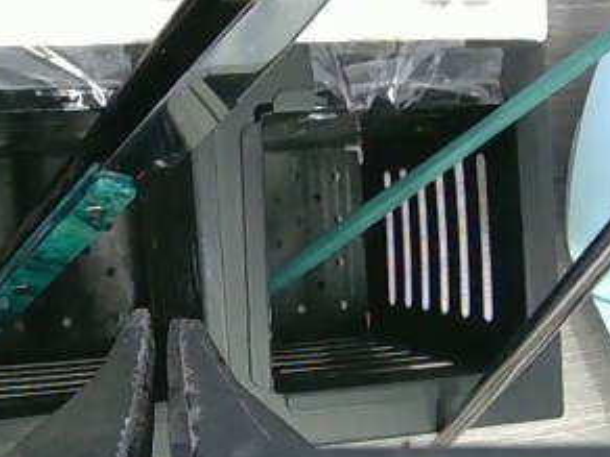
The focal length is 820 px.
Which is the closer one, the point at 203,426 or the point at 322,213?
the point at 203,426

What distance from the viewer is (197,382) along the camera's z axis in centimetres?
11.1

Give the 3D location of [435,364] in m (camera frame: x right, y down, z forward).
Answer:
(0.038, 0.040, 0.250)

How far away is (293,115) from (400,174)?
95mm

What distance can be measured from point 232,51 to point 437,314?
14.0cm

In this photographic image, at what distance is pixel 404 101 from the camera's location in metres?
0.226

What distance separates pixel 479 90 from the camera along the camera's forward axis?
0.232 meters

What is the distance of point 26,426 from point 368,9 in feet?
0.455

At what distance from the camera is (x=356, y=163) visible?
1.112ft

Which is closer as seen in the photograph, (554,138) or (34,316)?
(34,316)

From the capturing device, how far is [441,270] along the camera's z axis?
28.2cm

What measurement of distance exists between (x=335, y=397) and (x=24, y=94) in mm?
110

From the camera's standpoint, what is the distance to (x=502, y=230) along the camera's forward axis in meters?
0.247

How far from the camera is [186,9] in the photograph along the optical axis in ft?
0.578

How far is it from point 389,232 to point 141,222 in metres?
0.094

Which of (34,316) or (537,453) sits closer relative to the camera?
(537,453)

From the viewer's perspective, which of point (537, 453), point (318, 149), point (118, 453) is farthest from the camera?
point (318, 149)

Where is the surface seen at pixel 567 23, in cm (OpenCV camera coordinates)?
(11.9, -9.4, 39.8)

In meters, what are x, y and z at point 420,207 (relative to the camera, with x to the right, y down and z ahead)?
(0.039, -0.007, 0.293)

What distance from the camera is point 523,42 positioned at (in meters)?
0.238

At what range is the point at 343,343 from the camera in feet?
0.995

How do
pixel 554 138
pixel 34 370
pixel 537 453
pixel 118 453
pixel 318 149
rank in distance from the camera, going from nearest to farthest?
pixel 537 453 < pixel 118 453 < pixel 34 370 < pixel 318 149 < pixel 554 138

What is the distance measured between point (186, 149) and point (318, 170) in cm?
13.3
